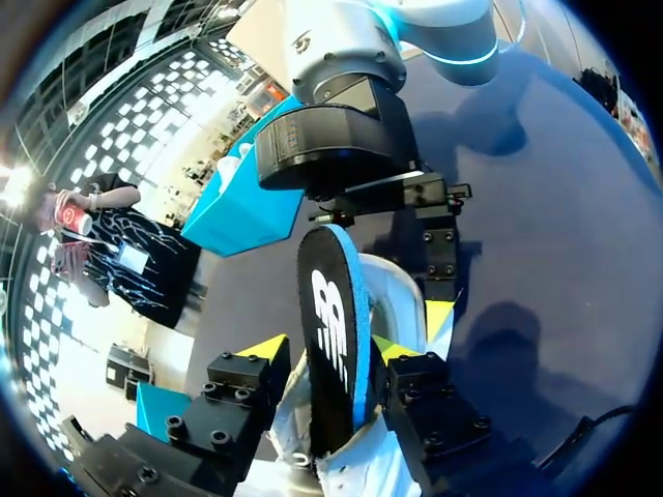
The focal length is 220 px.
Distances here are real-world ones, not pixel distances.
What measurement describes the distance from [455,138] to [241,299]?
45.9 cm

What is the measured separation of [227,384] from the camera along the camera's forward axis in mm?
69

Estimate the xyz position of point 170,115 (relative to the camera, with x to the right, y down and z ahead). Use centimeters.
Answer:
(-537.4, -467.6, 478.1)

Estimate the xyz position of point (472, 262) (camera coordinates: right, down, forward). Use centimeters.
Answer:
(13.1, 0.8, 17.0)

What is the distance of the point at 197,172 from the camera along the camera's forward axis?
6293 mm

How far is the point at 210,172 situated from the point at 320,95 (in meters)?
8.285

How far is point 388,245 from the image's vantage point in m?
0.242

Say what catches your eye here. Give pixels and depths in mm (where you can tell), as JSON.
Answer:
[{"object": "black insole", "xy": [332, 311]}, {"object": "white shoe", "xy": [399, 295], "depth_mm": 128}]

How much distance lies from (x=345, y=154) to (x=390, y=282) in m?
0.079

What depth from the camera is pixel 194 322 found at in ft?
2.208

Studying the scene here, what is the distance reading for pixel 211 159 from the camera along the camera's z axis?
6508 millimetres

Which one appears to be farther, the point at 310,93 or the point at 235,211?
the point at 235,211

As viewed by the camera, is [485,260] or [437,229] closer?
[437,229]

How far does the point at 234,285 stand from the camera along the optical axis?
0.443 meters

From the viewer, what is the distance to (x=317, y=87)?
127 mm

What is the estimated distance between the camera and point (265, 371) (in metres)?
0.079

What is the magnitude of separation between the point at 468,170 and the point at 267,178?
9.21 inches

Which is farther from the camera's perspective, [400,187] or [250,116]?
[250,116]
